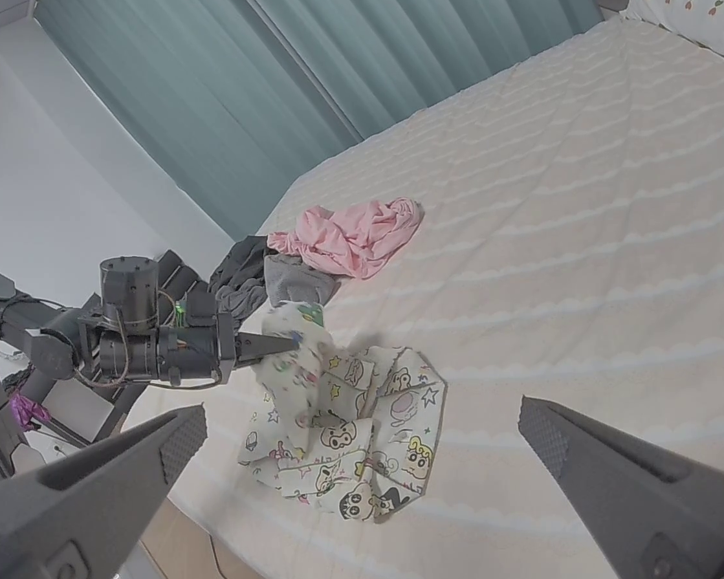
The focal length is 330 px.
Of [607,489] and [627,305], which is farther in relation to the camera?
[627,305]

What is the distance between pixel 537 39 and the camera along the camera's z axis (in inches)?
42.73

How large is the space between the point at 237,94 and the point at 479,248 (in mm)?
1828

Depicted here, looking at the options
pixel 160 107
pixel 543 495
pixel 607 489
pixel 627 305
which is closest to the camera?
pixel 607 489

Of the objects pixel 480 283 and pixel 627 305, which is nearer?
pixel 627 305

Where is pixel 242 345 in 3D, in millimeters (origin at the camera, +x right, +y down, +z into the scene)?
(-135, 66, 370)

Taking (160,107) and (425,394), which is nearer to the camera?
(425,394)

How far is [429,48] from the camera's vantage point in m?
1.259

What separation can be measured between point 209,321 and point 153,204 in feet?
8.446

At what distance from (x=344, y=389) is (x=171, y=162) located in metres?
2.623

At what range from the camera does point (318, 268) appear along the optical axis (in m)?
0.704

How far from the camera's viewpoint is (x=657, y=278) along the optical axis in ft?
0.976

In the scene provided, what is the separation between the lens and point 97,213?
2.058 m

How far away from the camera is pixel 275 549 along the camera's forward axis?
37.6 cm

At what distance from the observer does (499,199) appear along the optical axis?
22.01 inches

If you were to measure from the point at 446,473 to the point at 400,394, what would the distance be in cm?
12.0

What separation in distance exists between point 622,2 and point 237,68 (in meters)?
1.868

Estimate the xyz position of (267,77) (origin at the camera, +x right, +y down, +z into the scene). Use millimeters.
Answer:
(-517, -1137, 1556)

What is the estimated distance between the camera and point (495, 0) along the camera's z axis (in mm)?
1015

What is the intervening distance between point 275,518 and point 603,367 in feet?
1.440

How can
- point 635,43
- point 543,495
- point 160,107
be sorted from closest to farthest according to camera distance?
1. point 543,495
2. point 635,43
3. point 160,107

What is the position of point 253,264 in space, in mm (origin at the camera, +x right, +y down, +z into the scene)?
(-330, -72, 987)

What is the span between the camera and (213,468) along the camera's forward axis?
21.77 inches
